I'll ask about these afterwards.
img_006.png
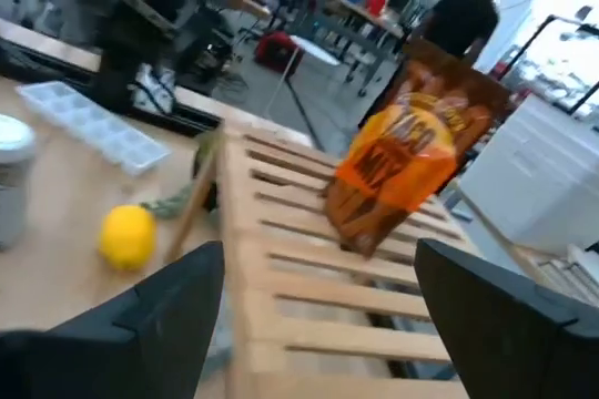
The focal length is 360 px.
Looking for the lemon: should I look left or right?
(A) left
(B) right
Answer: (A)
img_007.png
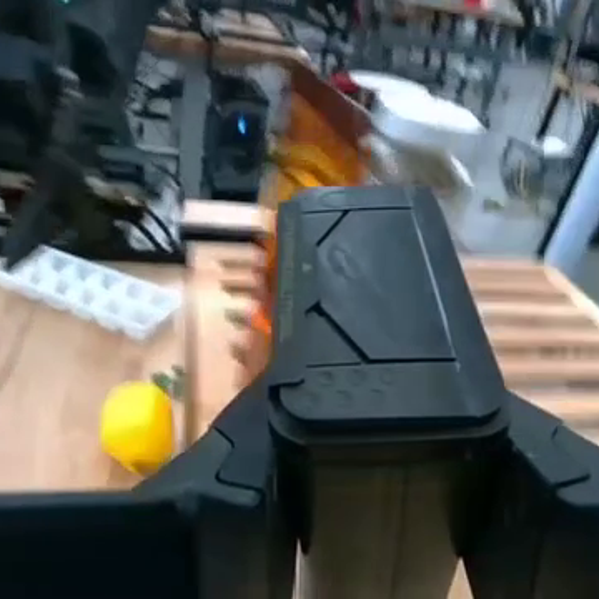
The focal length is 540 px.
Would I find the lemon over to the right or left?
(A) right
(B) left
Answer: (B)
